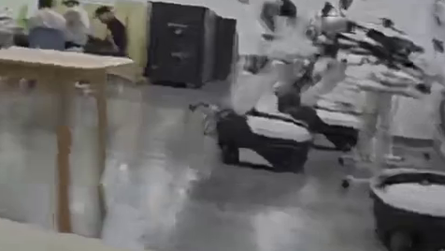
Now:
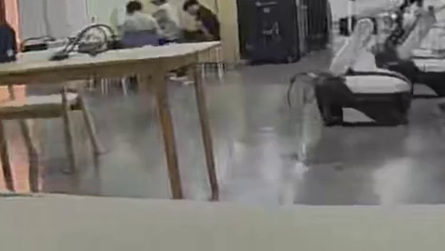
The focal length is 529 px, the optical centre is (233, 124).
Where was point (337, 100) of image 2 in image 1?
[236, 138]
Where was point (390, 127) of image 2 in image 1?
[286, 175]
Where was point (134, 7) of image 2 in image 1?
[45, 2]
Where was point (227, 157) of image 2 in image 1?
[113, 178]
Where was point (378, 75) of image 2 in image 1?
[281, 120]
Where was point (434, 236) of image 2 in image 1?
out of view
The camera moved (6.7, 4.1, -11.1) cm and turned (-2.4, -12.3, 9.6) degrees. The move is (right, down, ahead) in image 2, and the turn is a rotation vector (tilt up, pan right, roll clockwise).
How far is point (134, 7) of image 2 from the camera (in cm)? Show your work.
Same point in image 1: (45, 2)
Lens distortion: too large to triangulate
Depth ≈ 683.0 cm
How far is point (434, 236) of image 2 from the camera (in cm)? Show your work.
Same point in image 1: out of view, so can't triangulate
Depth ≈ 88.1 cm
